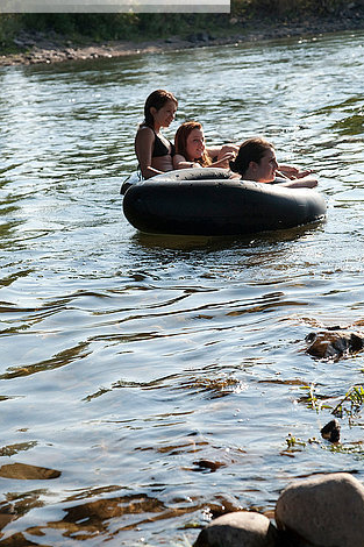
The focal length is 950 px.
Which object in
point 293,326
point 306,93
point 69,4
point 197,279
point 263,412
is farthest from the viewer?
point 69,4

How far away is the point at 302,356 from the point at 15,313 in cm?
228

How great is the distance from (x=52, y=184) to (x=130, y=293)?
5191mm

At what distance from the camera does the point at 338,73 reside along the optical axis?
21.9 m

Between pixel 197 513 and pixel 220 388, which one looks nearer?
pixel 197 513

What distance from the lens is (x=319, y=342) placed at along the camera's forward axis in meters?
5.13

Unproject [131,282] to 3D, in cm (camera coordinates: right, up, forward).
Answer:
(-37, -7, 715)

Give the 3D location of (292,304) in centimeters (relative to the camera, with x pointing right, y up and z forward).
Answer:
(72, -20, 617)

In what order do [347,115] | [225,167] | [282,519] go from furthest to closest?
[347,115] > [225,167] > [282,519]

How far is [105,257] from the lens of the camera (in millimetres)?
8018

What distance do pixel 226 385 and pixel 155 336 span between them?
1036 mm

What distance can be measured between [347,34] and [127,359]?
33.2m

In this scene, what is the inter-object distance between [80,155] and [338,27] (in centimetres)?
2935

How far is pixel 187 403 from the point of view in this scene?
4671mm

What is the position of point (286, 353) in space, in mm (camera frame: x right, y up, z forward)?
(572, -435, 5209)

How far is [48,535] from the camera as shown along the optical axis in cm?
354

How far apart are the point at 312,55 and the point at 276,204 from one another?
68.2 ft

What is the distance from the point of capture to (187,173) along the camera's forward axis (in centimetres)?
856

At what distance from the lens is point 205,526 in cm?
339

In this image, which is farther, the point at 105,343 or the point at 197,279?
the point at 197,279

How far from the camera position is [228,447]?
13.5ft

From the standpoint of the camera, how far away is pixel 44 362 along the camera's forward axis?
547cm

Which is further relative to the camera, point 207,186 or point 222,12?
point 222,12
